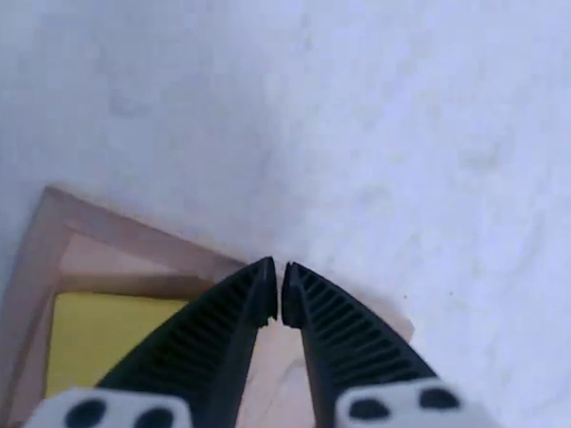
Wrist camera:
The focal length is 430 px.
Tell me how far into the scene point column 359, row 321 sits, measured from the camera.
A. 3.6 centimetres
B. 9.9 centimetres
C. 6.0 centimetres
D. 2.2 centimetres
B.
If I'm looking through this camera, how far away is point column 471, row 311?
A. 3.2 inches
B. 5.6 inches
B.
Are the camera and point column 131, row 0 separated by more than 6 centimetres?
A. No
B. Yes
B.
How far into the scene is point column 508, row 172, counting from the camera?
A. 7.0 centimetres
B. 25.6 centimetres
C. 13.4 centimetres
C.
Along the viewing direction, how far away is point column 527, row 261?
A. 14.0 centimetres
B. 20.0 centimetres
A.
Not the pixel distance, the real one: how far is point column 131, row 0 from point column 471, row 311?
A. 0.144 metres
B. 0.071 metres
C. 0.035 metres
A.
